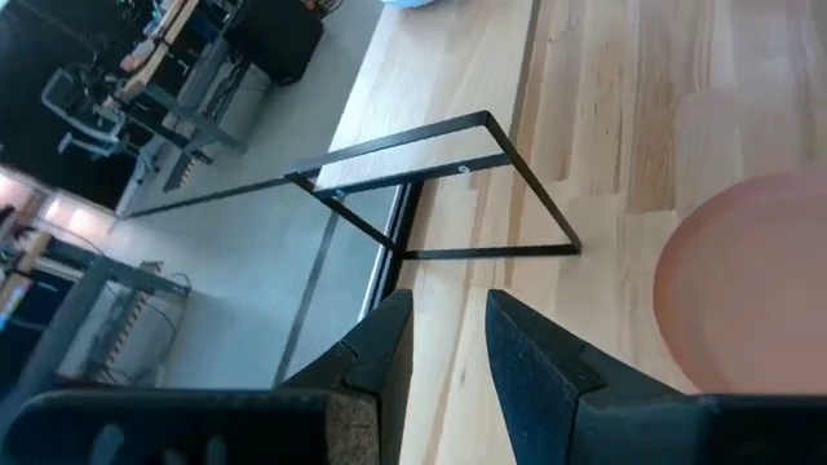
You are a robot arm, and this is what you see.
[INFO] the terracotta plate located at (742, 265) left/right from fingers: 21.8 cm right.
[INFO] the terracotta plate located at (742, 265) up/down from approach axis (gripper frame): 6.3 cm down.
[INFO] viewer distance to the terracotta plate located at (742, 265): 29.0 cm.
